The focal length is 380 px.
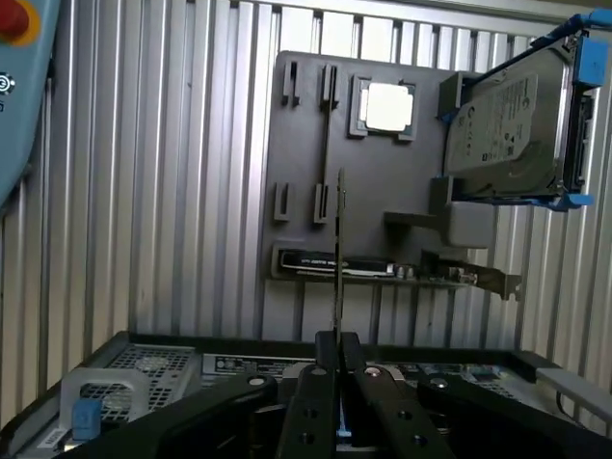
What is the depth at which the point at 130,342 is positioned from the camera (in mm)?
353

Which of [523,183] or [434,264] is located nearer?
[523,183]

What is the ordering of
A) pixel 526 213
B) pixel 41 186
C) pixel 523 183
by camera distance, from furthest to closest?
1. pixel 526 213
2. pixel 41 186
3. pixel 523 183

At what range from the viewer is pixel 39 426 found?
218 mm

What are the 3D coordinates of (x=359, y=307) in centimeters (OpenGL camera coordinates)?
(5.5, -7.9, -38.6)

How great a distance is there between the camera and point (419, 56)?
1.239 ft

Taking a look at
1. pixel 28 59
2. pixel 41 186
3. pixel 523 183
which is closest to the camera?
pixel 523 183

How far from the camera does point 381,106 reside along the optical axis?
1.157ft

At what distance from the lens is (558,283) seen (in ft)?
1.339

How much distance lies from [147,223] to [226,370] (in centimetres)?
15.7

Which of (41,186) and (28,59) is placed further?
(41,186)

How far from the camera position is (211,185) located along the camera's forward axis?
0.360m

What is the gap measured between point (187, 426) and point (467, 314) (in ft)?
1.234

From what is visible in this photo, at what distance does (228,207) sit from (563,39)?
28.5 centimetres

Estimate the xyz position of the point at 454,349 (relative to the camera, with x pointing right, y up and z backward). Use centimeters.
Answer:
(14.9, -12.1, -37.8)

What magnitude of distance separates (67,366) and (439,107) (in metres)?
0.434

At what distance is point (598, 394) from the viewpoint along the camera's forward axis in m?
0.296

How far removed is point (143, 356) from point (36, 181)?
0.187 metres

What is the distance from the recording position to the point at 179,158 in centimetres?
35.8

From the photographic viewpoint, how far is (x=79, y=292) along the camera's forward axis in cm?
35.1

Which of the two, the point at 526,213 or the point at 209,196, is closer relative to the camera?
the point at 209,196

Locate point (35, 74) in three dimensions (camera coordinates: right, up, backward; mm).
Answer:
(-218, 124, -302)

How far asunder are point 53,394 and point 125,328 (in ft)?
0.420
